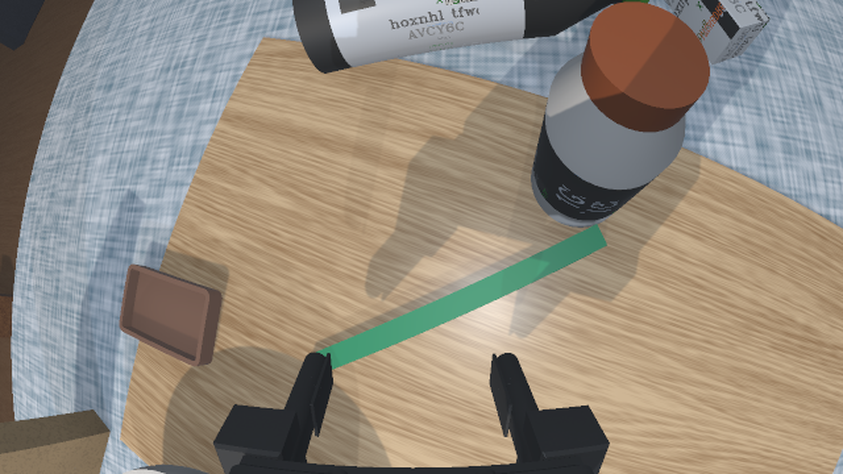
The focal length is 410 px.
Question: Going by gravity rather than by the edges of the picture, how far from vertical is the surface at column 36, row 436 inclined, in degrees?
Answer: 0

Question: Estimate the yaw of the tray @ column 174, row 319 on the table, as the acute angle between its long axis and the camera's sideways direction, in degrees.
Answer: 12

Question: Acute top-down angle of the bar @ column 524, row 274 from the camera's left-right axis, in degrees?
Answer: 24

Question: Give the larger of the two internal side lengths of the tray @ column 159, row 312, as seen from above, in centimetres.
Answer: 6.4

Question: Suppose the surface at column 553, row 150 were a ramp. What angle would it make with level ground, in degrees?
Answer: 90

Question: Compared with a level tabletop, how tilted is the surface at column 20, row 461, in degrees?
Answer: 90

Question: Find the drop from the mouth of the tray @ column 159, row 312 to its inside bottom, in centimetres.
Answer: 0.8

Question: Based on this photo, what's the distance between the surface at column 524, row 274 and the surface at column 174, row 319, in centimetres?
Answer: 18.3

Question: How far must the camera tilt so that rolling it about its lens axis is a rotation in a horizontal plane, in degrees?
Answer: 14

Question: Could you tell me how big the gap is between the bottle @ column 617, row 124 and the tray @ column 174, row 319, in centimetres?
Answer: 16.2

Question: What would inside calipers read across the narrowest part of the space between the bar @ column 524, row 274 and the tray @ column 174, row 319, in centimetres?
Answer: 5.7

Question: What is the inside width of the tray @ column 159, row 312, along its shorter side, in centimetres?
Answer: 3.5

